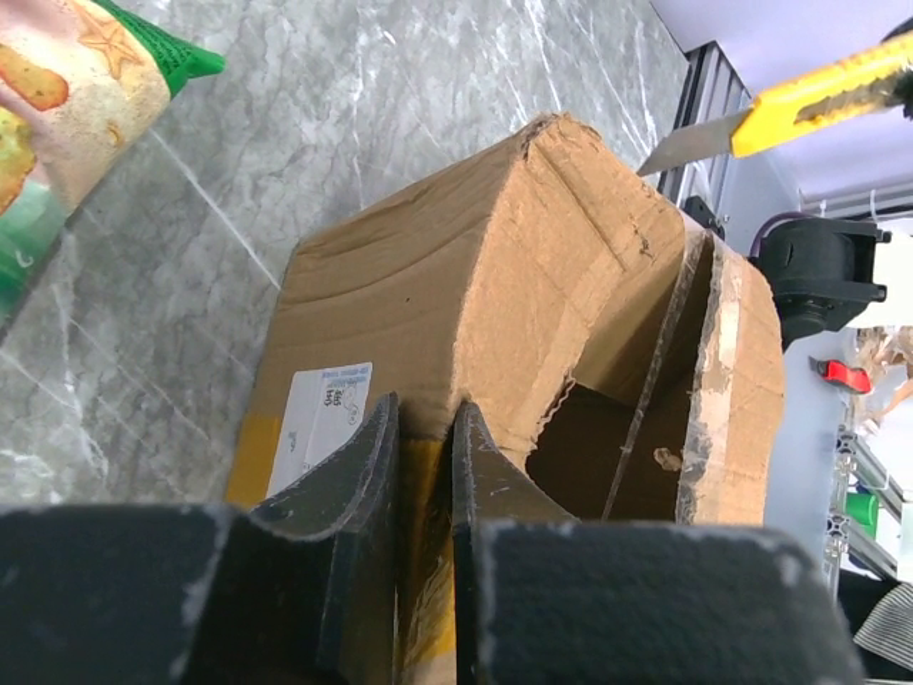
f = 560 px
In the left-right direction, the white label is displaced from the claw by 39 millimetres left.
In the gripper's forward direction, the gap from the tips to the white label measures 24 millimetres.
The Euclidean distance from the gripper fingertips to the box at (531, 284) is 43 millimetres.
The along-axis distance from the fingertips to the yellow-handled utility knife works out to 82 millimetres.
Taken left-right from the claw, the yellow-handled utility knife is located 126 millimetres right.
